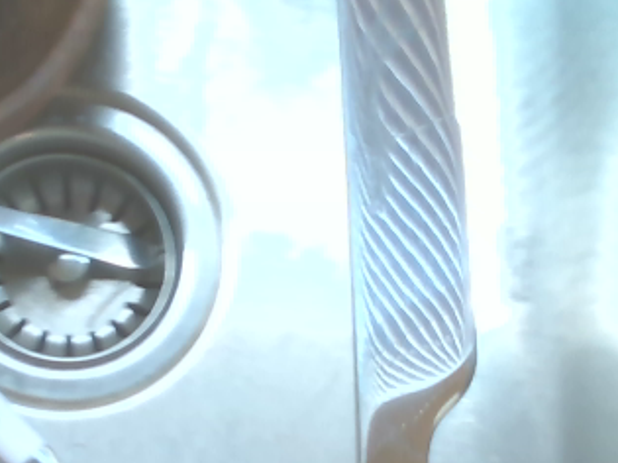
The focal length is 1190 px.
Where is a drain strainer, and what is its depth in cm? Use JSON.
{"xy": [40, 303], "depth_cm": 44.5}
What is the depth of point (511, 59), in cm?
43.5
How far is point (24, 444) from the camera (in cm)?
40.6
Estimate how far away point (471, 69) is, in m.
0.44
